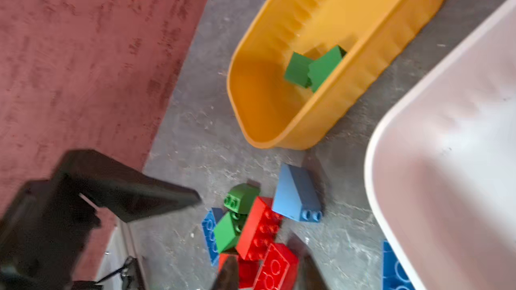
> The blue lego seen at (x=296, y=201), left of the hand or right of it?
right
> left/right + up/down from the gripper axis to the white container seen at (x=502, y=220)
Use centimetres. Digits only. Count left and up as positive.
-15.3, -4.4
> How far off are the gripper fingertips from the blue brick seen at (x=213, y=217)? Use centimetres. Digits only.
30.5
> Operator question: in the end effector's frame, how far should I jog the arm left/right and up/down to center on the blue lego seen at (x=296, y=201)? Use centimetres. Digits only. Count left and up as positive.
-3.5, -10.1
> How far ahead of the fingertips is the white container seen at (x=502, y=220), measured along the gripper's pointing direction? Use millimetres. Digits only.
62
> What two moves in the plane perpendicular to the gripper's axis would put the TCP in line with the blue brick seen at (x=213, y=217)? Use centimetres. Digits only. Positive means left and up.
6.7, -20.1
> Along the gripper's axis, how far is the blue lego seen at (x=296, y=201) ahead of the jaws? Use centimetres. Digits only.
14.0
